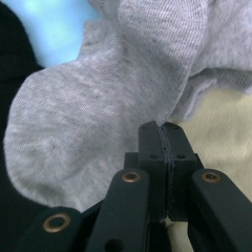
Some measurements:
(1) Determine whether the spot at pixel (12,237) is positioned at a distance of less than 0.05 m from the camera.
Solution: No
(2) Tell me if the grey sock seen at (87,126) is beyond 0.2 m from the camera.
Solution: No
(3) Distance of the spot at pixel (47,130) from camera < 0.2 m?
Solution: Yes
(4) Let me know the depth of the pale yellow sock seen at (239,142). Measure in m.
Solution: Roughly 0.126 m
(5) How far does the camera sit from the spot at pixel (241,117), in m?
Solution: Roughly 0.129 m
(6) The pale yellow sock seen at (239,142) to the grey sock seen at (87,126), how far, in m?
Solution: Roughly 0.086 m
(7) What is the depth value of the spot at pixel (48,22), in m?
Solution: Roughly 0.132 m
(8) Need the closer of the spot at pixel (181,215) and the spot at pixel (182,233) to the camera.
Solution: The spot at pixel (181,215)
